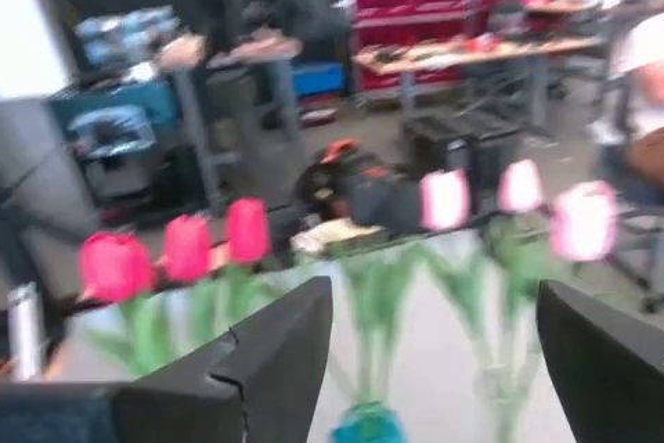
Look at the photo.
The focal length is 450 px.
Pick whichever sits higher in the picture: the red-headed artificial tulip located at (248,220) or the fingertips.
The red-headed artificial tulip located at (248,220).

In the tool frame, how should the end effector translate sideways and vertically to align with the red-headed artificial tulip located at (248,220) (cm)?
Left 13.1 cm, down 7.4 cm.

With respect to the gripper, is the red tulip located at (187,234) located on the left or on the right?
Left.

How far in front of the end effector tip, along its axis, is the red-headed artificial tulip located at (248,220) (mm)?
242 mm.

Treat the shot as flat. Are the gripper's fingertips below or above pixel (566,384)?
Above.

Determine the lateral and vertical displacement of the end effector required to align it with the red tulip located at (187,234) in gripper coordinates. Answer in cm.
Left 16.1 cm, down 6.9 cm.

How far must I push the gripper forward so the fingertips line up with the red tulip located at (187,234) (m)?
0.199 m.

